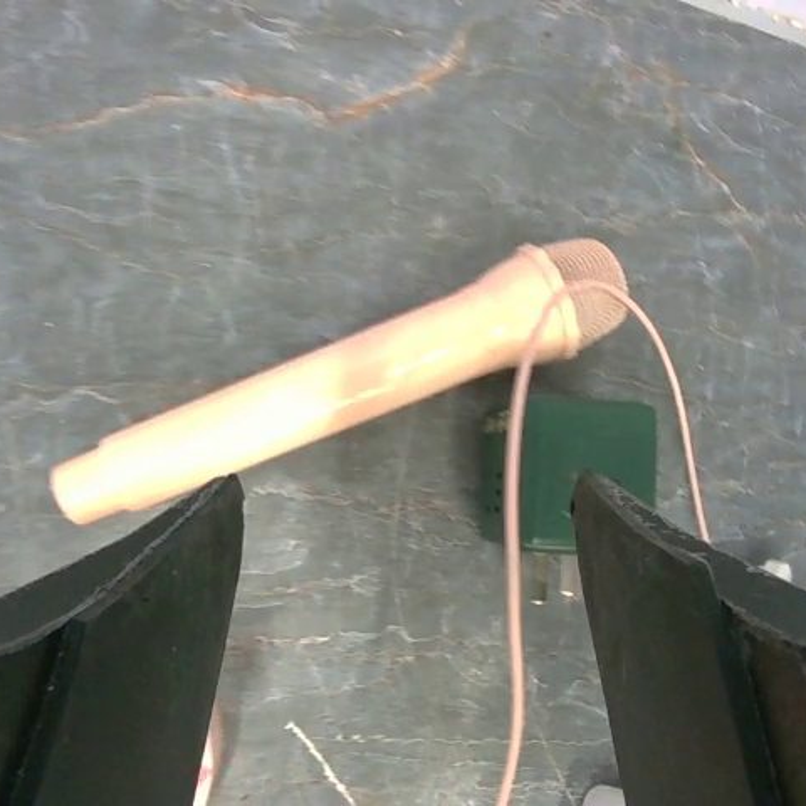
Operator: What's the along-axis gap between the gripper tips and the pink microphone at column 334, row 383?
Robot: 10.2 cm
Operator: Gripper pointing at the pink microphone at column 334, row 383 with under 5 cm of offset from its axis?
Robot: no
